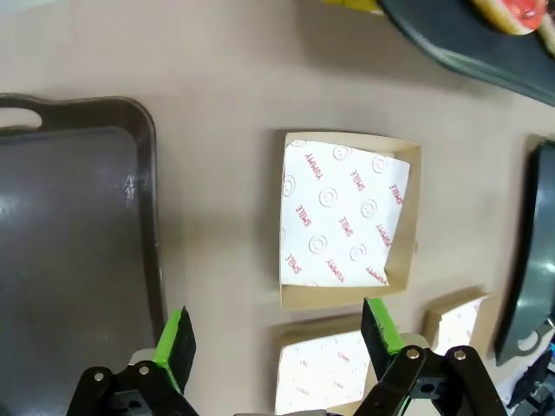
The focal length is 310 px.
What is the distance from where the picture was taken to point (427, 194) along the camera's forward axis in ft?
1.018

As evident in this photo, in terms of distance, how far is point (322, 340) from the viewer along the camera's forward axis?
296 mm

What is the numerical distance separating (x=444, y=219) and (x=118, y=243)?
0.333 metres

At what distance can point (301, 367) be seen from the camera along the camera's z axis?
0.307 m

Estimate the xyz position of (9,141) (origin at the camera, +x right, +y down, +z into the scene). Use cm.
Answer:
(-23.0, -6.1, 19.4)

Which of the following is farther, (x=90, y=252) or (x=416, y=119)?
(x=416, y=119)

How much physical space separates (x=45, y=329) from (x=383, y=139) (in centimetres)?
36.5

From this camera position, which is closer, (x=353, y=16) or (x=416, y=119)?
(x=353, y=16)

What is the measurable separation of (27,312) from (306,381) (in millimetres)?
301

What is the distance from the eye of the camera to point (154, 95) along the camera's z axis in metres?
0.226

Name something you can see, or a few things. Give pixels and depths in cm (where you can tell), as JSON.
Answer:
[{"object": "brown tray", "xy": [78, 252], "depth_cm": 22.7}, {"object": "small black tray", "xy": [486, 57]}, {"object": "red donut", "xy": [512, 11]}]

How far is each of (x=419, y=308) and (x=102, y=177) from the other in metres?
0.359

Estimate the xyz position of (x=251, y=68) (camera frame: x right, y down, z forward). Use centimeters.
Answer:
(-2.1, -11.9, 24.2)

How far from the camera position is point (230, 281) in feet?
0.886

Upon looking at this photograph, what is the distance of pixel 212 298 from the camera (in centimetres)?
26.8

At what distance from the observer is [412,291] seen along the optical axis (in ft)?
1.079

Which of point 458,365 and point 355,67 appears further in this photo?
point 355,67

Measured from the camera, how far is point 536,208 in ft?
1.126
